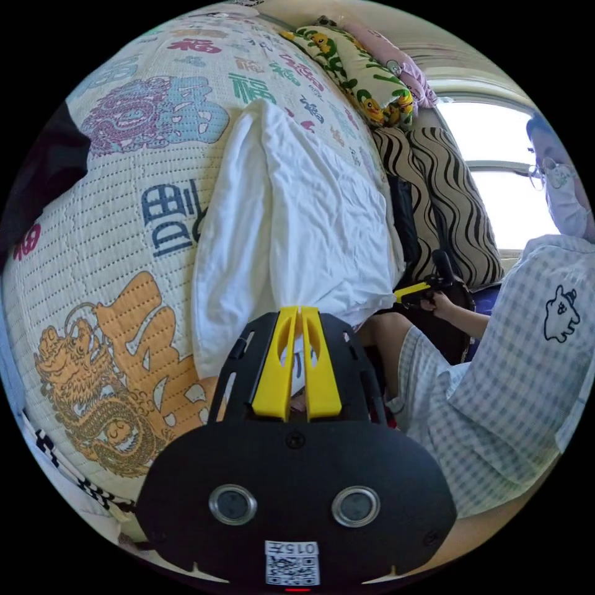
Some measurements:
measured depth of point 338,229 (m): 0.272
the white t-shirt @ 291,204 to point 338,229 dist (m): 0.113
the white t-shirt @ 291,204 z-depth (m): 0.187
range to point 174,284 (m): 0.123
